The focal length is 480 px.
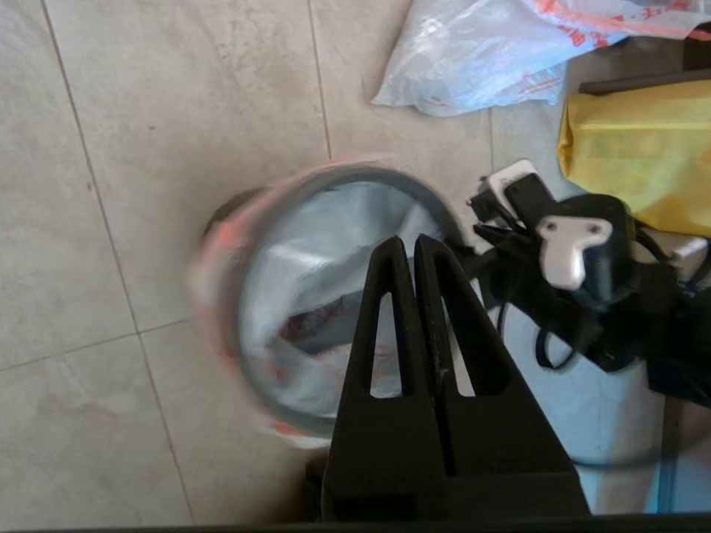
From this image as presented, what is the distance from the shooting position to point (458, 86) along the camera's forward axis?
0.680 metres

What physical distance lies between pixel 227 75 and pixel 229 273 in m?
0.349

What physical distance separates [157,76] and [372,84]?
0.958ft

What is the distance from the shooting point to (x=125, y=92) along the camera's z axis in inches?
22.77

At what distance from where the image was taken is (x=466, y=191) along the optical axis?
32.18 inches

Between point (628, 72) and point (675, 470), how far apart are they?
1.059 meters

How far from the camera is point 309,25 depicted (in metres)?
0.655

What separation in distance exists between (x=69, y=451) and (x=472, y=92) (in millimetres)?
734

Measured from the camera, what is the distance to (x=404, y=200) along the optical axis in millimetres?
465

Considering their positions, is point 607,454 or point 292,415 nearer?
point 292,415

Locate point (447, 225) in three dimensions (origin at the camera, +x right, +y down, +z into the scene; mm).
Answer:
(92, -41, 475)

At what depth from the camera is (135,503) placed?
0.680 meters

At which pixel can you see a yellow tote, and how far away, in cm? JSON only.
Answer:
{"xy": [696, 156], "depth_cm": 70.4}

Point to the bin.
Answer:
(311, 296)

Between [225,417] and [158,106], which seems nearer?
[158,106]

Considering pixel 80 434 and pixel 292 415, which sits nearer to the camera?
pixel 292 415

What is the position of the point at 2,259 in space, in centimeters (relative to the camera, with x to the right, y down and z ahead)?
(-40.3, -0.8, 55.9)

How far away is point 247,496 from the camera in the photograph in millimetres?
755

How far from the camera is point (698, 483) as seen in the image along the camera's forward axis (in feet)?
3.975
